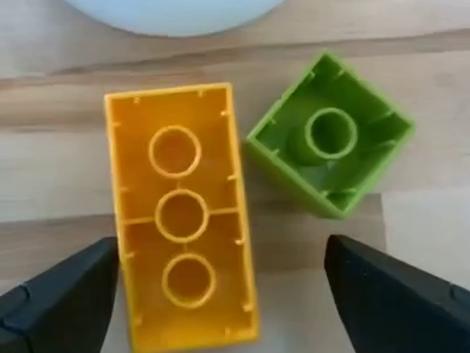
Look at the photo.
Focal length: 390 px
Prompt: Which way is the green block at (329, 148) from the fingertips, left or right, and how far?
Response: That's 2.8 centimetres right.

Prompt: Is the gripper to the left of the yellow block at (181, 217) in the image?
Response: no

